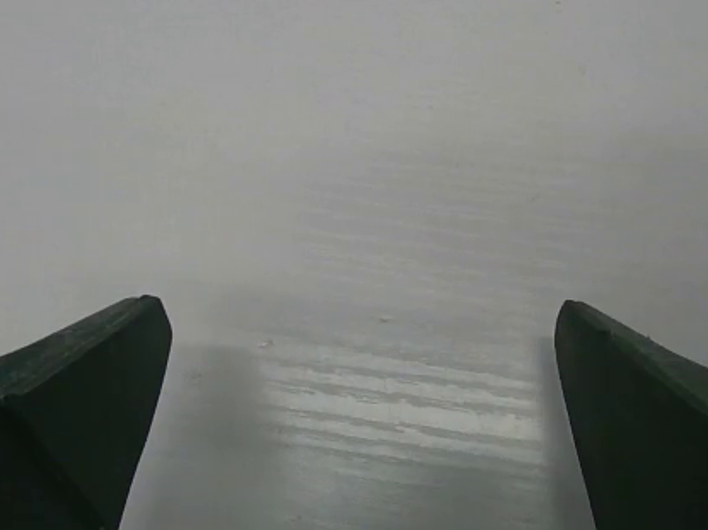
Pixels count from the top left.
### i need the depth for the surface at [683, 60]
18 cm

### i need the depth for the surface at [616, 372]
11 cm

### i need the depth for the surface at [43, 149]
20 cm

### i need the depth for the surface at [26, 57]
22 cm

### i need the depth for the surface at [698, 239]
16 cm

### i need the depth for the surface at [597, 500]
12 cm

